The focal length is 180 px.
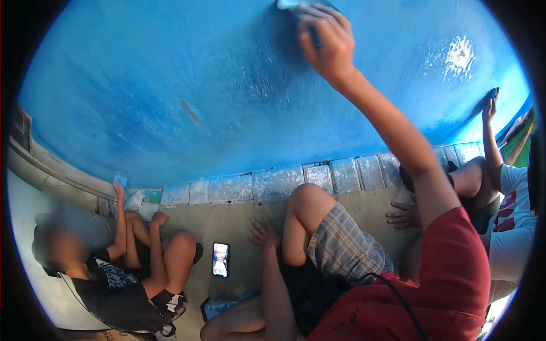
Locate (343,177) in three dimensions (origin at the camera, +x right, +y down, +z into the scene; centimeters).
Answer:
(26.4, 1.5, 64.1)

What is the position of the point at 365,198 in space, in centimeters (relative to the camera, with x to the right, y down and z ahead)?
(33.9, 9.6, 59.1)

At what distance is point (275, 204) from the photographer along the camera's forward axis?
26.23 inches

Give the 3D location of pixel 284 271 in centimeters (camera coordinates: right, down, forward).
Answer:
(2.9, 31.5, 49.6)

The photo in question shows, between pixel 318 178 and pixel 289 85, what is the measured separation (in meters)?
0.417

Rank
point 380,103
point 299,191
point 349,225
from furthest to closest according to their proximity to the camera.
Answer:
point 299,191
point 349,225
point 380,103

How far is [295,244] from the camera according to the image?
49.1 centimetres

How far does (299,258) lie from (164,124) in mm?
553

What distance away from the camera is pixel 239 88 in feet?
1.074

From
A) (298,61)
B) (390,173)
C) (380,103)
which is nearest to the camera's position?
(380,103)

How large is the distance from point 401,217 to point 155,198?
1258mm

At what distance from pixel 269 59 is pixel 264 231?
549mm

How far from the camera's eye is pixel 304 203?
513 mm

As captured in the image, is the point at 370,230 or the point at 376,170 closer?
the point at 370,230

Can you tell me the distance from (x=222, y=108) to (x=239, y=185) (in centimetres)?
40.7

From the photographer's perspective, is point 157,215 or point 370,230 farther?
point 157,215

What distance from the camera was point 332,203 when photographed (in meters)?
0.494

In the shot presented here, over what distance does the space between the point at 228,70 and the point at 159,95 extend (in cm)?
17.5

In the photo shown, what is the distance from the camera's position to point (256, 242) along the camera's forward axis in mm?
614

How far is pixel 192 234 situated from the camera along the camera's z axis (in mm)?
581

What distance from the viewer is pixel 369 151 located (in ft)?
2.079

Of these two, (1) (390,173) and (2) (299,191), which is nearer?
(2) (299,191)

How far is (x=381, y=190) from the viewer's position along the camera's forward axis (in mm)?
588
